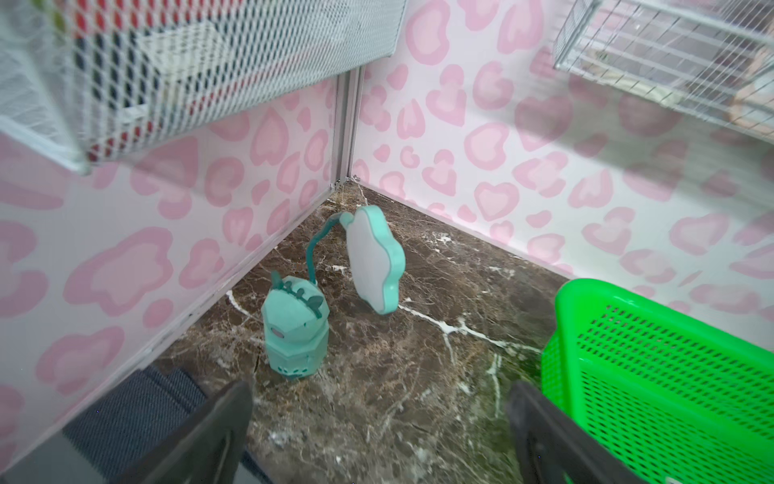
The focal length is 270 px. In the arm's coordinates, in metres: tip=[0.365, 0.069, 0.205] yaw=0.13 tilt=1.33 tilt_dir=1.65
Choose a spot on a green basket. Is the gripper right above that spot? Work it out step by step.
Green basket: pixel (659, 384)
Spot straight below the gripper: below the image
Offset right in the image ≈ 0.359 m
Offset up in the image ≈ 0.094 m
Image right, in the arm's axes = (cos(yaw), sin(yaw)) = (cos(0.13), sin(0.13)) = (0.992, 0.130)
Image up, in the arm's axes = (-sin(yaw), cos(yaw)) = (-0.130, 0.992)
Move = offset right * image right + offset up * image up = 0.359 * (0.992, 0.130) + 0.094 * (-0.130, 0.992) = (0.344, 0.140) m
New position = tip + move = (0.365, 0.069) + (0.344, 0.140) = (0.709, 0.209) m
Length of the move = sqrt(0.344^2 + 0.140^2) = 0.371 m
Lined up (within 0.02 m)? 0.371 >= 0.02, so no
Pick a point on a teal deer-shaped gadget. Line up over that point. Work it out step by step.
Teal deer-shaped gadget: pixel (294, 309)
Spot straight below the gripper: below the image
Offset right in the image ≈ -0.054 m
Offset up in the image ≈ 0.096 m
Image right, in the arm's axes = (cos(yaw), sin(yaw)) = (cos(0.13), sin(0.13)) = (0.992, 0.130)
Image up, in the arm's axes = (-sin(yaw), cos(yaw)) = (-0.130, 0.992)
Move = offset right * image right + offset up * image up = -0.054 * (0.992, 0.130) + 0.096 * (-0.130, 0.992) = (-0.066, 0.088) m
New position = tip + move = (0.365, 0.069) + (-0.066, 0.088) = (0.299, 0.157) m
Length of the move = sqrt((-0.066)^2 + 0.088^2) = 0.110 m
Lined up to begin with (within 0.02 m)? 0.110 >= 0.02, so no
